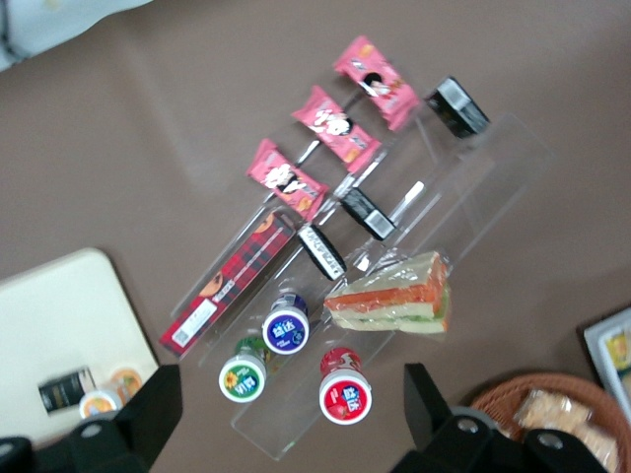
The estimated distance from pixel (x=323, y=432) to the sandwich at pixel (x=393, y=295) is 37.8 centimetres.
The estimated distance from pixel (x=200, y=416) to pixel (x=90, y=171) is 44.0 centimetres.
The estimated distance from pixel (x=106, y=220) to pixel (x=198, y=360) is 27.1 centimetres.
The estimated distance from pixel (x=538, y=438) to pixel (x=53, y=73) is 73.8 centimetres.
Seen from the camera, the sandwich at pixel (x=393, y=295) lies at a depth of 39.1 centimetres.
